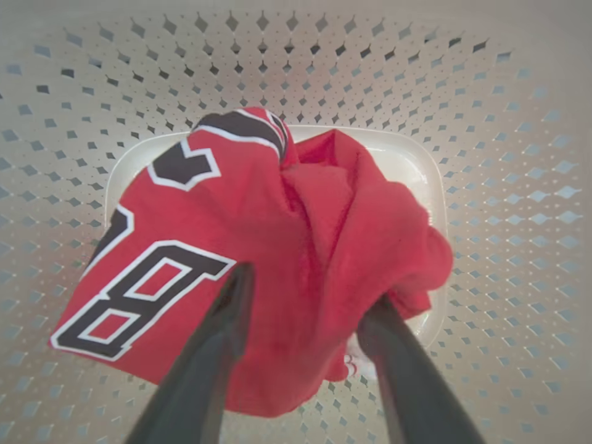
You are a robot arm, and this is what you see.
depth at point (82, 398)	149 millimetres.
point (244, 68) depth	163 millimetres.
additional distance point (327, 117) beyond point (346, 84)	27 millimetres.
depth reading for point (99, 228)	181 millimetres.
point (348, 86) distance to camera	172 millimetres.
